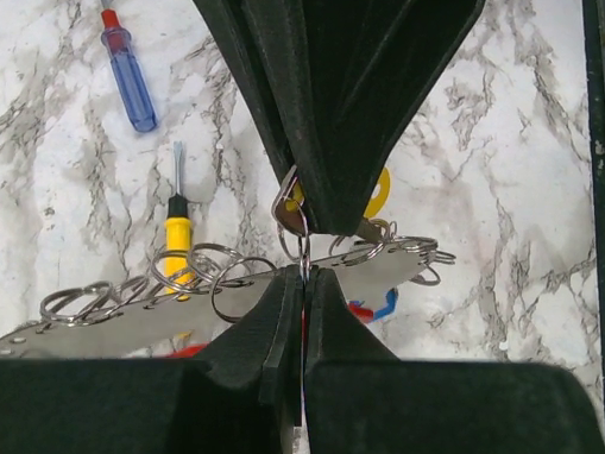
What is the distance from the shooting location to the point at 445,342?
12.75 inches

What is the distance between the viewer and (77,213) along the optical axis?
35.2 cm

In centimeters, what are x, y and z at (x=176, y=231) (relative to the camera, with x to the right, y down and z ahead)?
(-8.8, 0.3, 33.1)

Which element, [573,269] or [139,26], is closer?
[573,269]

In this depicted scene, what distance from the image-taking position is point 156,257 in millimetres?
334

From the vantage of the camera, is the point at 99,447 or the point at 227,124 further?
the point at 227,124

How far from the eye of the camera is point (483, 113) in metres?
0.399

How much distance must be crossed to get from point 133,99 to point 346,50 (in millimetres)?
299

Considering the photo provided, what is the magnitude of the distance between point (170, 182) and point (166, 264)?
7.2 centimetres

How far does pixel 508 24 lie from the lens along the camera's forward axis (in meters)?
0.440

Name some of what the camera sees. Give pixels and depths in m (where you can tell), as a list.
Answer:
- yellow-handled screwdriver (177, 233): 0.331 m
- yellow-tagged key (380, 185)
- blue-and-red screwdriver (124, 55): 0.384 m

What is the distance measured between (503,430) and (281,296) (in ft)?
0.283

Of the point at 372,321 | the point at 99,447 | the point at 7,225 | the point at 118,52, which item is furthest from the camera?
the point at 118,52

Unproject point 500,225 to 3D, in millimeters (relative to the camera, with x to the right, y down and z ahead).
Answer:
(157, -1, 359)

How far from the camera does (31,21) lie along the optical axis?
0.418 m

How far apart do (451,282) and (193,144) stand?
22.8 centimetres

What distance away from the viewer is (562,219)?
1.193 feet

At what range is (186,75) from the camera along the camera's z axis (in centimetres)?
40.2
